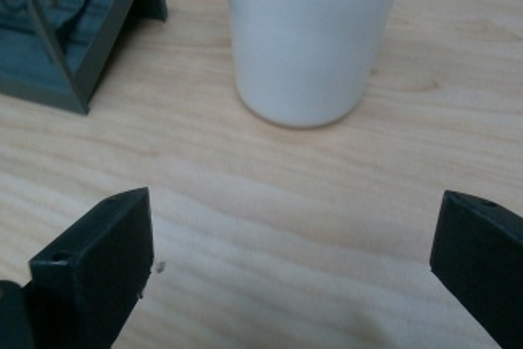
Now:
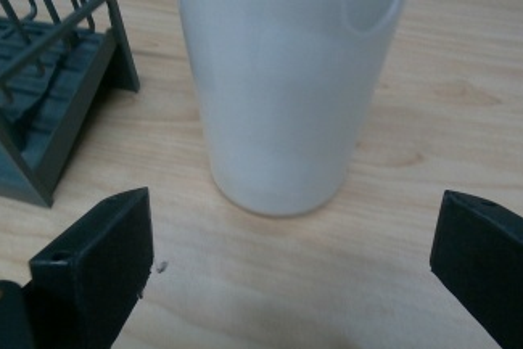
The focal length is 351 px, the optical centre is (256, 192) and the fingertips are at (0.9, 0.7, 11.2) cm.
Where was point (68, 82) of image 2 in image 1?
[102, 1]
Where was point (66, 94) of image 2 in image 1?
[102, 10]
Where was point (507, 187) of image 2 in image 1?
[520, 113]
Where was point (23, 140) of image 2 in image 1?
[63, 48]
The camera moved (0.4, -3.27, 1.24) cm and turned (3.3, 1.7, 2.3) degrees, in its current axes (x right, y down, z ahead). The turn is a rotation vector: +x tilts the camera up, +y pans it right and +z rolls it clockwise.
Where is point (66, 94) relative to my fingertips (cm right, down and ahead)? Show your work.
Match in image 1: (102, 10)
Lens distortion: small
Corrected for the turn = (102, 10) rotated by (-3.3, -1.7, -2.3) degrees = (87, 39)
Parallax in y = 39 - 94 = -55 px
Pixels from centre = 39 - 192 = -153 px
Depth = (focal length · move down - pixels from centre · move ahead) / parallax = (351 · (-3.27) - (-153) · 1.24) / (-55) = (-1147.77 - (-189.72)) / (-55) = -958.05 / (-55) = 17.4 cm
Right of the camera ≈ -9.5 cm
Down from the camera ≈ -5.0 cm
Offset = (right, down, depth) - fingertips = (-9.5, -5.0, 17.4) - (0.9, 0.7, 11.2) = (-10.4, -5.7, 6.2) cm
Would the fingertips close on that exact spot? no
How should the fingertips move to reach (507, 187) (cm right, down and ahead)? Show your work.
Match in image 1: (520, 113)
Lens distortion: small
Corrected for the turn = (520, 113) rotated by (-3.3, -1.7, -2.3) degrees = (498, 125)
Parallax in y = 125 - 187 = -62 px
Pixels from centre = 125 - 192 = -67 px
Depth = (focal length · move down - pixels from centre · move ahead) / parallax = (351 · (-3.27) - (-67) · 1.24) / (-62) = (-1147.77 - (-83.08)) / (-62) = -1064.69 / (-62) = 17.2 cm
Right of the camera = (x - centre x) · depth / focal length = (507 - 256) · 17.2 / 351 = 12.3 cm
Down from the camera = (y - centre y) · depth / focal length = (187 - 192) · 17.2 / 351 = -0.2 cm
Offset = (right, down, depth) - fingertips = (12.3, -0.2, 17.2) - (0.9, 0.7, 11.2) = (11.4, -0.9, 6.0) cm
Would the fingertips close on that exact spot? no
